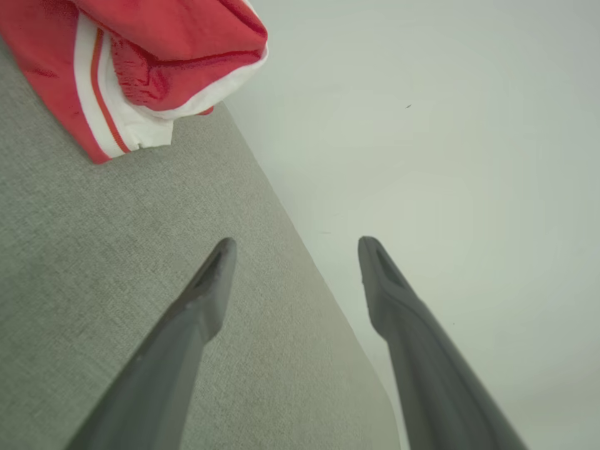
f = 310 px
Measure the straight-line distance from point <32, 182> to the garment located at <143, 56>.
1: 6cm
2: 9cm
-> 2
Measure the straight-line distance from point <579, 47> to point <404, 354>.
1: 151cm
2: 323cm
3: 33cm
4: 70cm
-> 4
Measure the straight-line distance from point <14, 79> to point <93, 200>.
1: 7cm
2: 15cm
-> 1
Measure the straight-line distance from point <584, 162> to point <424, 186>.
1: 67cm
2: 14cm
3: 31cm
4: 146cm
-> 3
Find the depth of point <579, 47>.
1: 84cm
2: 50cm
-> 2
I need the depth offset of point <584, 162> relative to point <404, 354>, please.
1: 52cm
2: 77cm
-> 1
What's the depth of the garment located at <143, 56> in this frame?
1: 17cm
2: 72cm
3: 28cm
4: 45cm
-> 1
